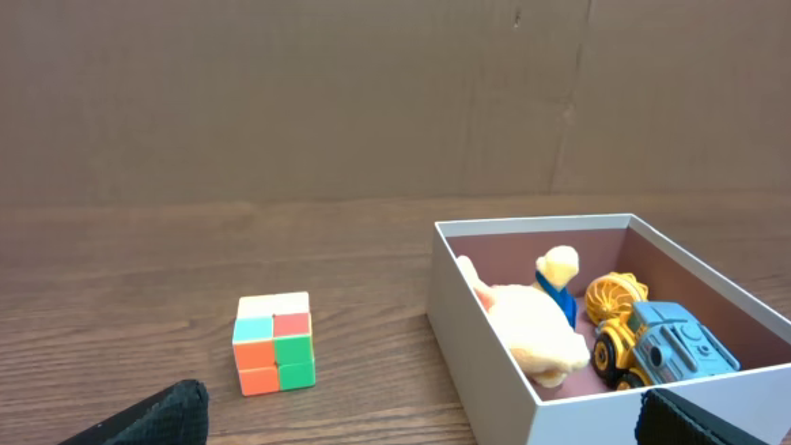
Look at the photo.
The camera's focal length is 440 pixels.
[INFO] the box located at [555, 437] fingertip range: 149 mm.
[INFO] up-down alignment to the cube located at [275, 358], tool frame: 123 mm down.
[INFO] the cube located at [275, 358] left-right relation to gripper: Left.
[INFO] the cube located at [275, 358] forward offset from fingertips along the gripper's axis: 159 mm.
